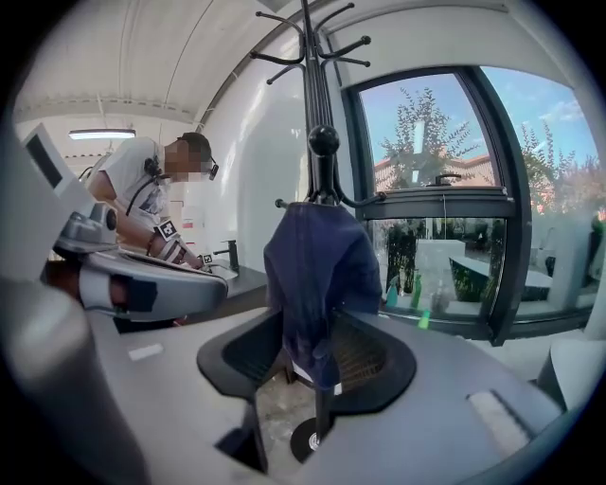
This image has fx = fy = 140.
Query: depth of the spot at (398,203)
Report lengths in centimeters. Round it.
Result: About 55 cm.
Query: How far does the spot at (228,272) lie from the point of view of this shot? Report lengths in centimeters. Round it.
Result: About 76 cm.
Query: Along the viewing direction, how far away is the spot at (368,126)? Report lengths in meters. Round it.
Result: About 0.59 m.
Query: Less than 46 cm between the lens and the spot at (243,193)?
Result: No.
